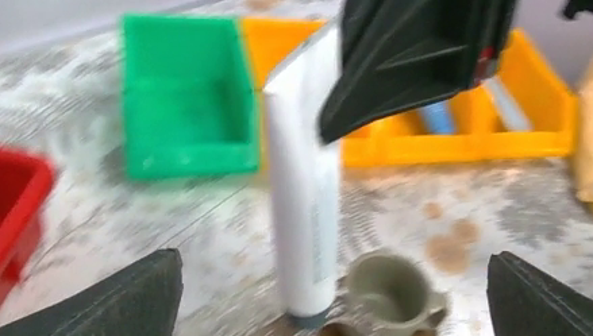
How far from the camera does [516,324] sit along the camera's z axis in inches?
4.73

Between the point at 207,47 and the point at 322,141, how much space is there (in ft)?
1.446

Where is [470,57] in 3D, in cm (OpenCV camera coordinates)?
(7.9, -5.0, 25.9)

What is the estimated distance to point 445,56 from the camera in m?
0.254

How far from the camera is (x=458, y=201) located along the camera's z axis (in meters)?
0.604

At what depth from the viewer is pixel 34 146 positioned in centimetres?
57.1

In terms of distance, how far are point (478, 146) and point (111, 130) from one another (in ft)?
1.254

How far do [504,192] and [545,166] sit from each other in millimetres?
81

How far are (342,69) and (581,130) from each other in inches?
20.73

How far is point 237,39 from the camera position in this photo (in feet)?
2.014

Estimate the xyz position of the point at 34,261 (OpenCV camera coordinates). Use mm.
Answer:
(-211, 76, 485)

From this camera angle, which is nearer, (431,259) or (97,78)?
(431,259)

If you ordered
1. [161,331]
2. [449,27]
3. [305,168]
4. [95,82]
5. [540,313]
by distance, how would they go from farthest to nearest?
[95,82], [449,27], [305,168], [161,331], [540,313]

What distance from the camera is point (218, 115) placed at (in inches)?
25.05

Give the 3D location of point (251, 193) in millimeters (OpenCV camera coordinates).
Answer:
(-42, 25, 569)

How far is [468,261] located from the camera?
55.0cm

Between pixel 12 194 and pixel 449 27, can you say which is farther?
pixel 12 194

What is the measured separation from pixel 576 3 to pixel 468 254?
313mm

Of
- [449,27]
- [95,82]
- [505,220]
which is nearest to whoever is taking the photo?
[449,27]

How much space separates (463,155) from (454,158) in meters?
0.012

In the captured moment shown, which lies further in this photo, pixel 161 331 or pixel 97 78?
pixel 97 78

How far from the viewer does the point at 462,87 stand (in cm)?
26.7

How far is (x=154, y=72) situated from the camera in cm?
65.3
